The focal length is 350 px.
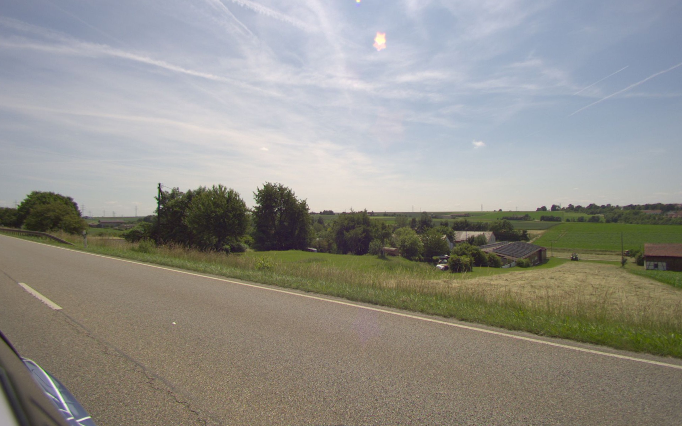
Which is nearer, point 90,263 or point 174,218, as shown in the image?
point 90,263

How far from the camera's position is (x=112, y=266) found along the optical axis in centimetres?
1349

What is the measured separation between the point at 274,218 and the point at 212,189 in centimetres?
2712

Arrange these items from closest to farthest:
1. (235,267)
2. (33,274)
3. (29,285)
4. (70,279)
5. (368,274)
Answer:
(29,285)
(70,279)
(33,274)
(235,267)
(368,274)

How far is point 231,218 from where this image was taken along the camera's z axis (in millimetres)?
41685

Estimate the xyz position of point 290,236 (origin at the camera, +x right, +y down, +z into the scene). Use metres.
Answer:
(-9.47, 5.05, 73.31)

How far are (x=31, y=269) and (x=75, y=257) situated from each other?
5.89m

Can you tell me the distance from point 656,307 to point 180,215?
5233 cm

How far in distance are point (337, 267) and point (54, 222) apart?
3735 cm

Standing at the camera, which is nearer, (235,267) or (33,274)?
(33,274)

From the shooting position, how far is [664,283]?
5442 centimetres

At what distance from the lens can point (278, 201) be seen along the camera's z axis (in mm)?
70970

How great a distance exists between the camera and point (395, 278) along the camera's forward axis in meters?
30.0

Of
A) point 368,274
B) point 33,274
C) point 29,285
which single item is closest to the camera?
point 29,285

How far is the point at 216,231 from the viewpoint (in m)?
42.2

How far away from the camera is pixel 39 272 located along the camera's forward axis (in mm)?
11235

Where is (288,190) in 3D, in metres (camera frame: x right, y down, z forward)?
(-10.00, -4.33, 74.60)

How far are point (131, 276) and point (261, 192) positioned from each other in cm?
6307

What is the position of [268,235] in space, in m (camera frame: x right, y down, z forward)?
(-14.33, 4.81, 75.56)

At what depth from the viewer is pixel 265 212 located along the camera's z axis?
70.5m

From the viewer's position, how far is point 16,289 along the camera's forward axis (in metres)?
8.05

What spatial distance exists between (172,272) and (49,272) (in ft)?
12.1
